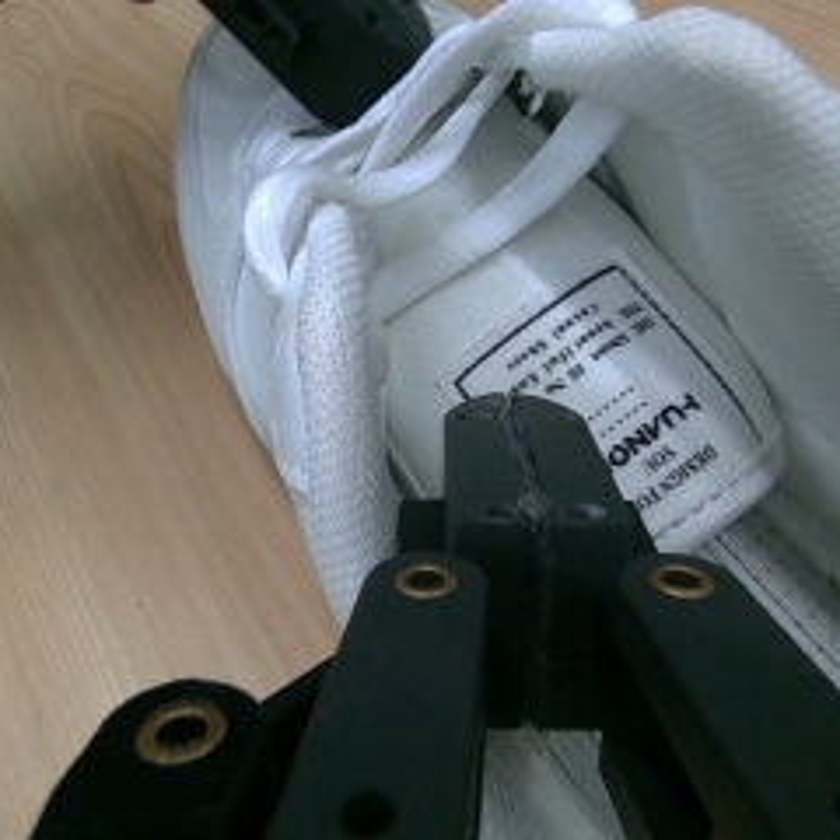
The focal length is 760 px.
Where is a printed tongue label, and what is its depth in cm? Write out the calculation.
Pixel: (600, 351)
Opposite edges: (526, 311), (699, 509)
Size in the image = √((699 − 526)² + (509 − 311)²) = 263 px
Actual size ≈ 4.1 cm
Depth = focal length × actual size ÷ size in the image = 760 × 4.1 ÷ 263 = 11.8 cm
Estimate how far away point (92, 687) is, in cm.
18.9
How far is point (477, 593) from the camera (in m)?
0.069
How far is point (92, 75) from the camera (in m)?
0.321
